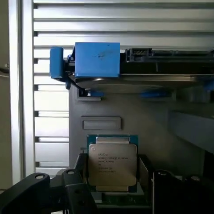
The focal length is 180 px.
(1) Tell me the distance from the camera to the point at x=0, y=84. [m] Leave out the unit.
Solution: 1.051
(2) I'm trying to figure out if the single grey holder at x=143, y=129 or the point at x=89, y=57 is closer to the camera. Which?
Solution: point at x=89, y=57
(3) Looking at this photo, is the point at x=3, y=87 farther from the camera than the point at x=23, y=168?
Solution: yes
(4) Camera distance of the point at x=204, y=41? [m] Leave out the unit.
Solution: 0.262
